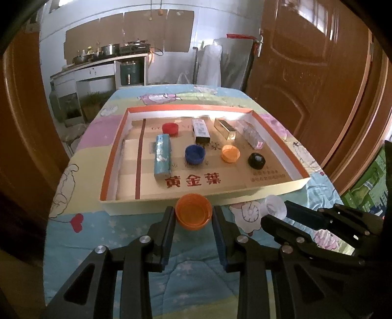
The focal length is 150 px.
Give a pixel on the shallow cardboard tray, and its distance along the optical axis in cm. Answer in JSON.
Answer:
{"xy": [146, 206], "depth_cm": 14.8}

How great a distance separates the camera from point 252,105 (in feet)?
1.535

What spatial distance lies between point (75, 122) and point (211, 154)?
2.011 meters

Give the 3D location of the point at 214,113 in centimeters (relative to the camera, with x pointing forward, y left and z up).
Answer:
(32.6, -4.5, 13.4)

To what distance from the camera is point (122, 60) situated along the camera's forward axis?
3.697 feet

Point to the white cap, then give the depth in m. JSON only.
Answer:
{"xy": [275, 208], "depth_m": 0.138}

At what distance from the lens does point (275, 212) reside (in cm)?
13.7

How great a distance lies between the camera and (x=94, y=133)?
0.257 metres

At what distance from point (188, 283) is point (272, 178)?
0.198 metres

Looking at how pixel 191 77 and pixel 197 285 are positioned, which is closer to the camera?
pixel 197 285

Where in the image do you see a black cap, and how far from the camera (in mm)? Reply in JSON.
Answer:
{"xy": [256, 161], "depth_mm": 229}

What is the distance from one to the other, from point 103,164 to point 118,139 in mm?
44

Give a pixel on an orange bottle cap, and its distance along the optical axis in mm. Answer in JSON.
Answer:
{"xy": [193, 216], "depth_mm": 116}

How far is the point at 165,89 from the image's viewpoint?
0.478 metres

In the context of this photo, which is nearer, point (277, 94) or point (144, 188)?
point (144, 188)

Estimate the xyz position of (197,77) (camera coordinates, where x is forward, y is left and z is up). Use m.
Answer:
(1.335, -0.032, 0.958)

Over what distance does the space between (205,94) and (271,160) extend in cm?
33.1

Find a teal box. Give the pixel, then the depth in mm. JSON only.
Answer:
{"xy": [162, 157], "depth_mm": 206}

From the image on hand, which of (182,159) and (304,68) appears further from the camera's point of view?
(304,68)

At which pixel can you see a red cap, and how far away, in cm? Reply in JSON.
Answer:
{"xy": [169, 128], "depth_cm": 25.9}

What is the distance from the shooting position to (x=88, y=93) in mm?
1330

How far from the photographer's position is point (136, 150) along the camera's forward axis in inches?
8.92

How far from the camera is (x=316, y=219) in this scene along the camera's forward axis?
4.17 inches
